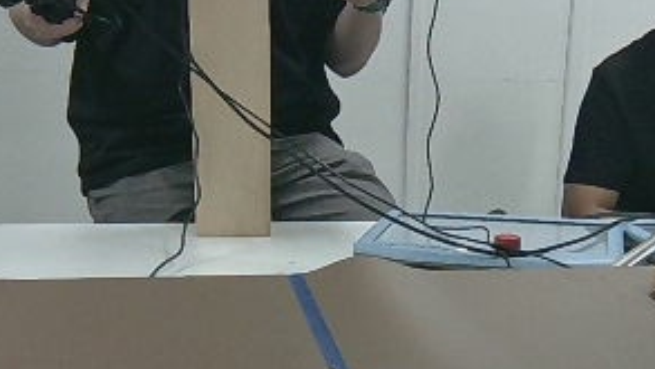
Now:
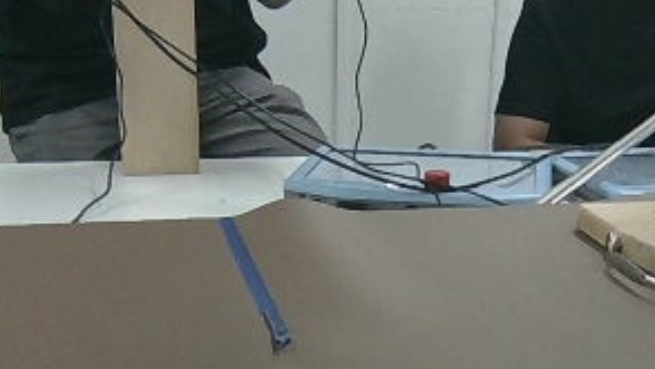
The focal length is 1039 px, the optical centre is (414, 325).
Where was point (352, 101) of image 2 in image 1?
[422, 169]
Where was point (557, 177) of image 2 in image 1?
[629, 244]
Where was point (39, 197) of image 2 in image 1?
[114, 256]
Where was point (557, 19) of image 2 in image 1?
[627, 89]
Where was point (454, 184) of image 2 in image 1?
[525, 248]
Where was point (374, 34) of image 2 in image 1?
[445, 104]
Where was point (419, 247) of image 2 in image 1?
[490, 306]
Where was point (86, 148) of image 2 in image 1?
[161, 210]
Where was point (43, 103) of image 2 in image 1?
[121, 167]
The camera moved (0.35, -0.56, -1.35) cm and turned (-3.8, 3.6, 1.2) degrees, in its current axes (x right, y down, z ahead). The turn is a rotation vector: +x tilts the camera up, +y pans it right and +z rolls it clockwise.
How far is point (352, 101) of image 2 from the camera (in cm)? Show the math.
Match in image 1: (422, 169)
Lens distortion: small
Without the rotation = (422, 169) rotated by (3.8, -3.6, -1.2) degrees = (352, 98)
Shift in y = 98 - 101 = -3 px, too small to triangulate
Depth ≈ 265.1 cm
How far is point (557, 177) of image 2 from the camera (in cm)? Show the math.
Match in image 1: (629, 244)
Lens distortion: small
Without the rotation = (629, 244) rotated by (3.8, -3.6, -1.2) degrees = (561, 172)
Shift in y = 172 - 177 = -5 px, too small to triangulate
Depth ≈ 126.9 cm
